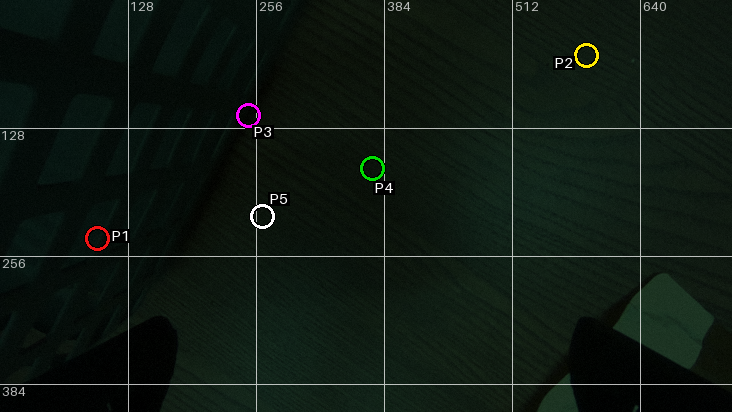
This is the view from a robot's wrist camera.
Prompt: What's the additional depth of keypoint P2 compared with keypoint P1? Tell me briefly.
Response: Something like 8.2 centimeters.

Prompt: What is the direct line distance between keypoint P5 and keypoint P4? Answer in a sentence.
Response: It comes to 7.9 centimeters.

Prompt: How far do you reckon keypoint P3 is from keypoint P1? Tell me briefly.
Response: Around 13.0 centimeters.

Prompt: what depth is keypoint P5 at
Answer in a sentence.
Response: I'd estimate 24.4 centimeters.

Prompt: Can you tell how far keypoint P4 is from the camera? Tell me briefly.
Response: Approximately 23.2 centimeters.

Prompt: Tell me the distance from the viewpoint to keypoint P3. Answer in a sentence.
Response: It's about 23.6 centimeters away.

